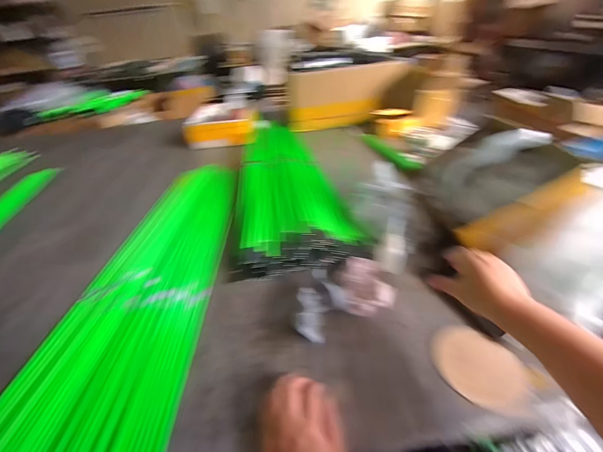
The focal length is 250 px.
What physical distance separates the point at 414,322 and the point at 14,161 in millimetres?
2079

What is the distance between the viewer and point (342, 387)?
0.363 m

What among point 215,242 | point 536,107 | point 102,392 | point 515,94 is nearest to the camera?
point 102,392

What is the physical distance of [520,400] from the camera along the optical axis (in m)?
0.323

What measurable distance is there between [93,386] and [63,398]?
0.040 m

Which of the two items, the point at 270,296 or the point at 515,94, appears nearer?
the point at 270,296

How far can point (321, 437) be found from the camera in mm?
288

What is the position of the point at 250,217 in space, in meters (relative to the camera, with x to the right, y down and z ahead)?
(-0.124, -0.021, 0.619)

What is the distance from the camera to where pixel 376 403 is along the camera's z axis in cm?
34.0

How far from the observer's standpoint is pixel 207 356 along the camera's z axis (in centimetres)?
40.4

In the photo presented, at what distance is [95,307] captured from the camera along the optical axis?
49.3 cm

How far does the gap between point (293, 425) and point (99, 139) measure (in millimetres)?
1372

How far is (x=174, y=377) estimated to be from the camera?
384 millimetres

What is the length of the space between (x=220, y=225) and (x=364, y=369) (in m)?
0.463

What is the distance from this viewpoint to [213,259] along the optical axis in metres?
0.574

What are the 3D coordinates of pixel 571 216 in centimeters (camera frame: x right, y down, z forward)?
(41.6, -1.5, 39.1)

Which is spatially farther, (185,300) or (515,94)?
(515,94)

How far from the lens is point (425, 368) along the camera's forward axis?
36.3 centimetres

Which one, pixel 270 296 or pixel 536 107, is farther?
pixel 536 107

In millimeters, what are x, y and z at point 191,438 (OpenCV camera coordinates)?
(-140, 271, 323)

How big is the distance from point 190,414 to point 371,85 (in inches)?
47.23

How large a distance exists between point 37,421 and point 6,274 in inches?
21.65

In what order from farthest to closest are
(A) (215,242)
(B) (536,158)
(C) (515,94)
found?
(C) (515,94), (A) (215,242), (B) (536,158)
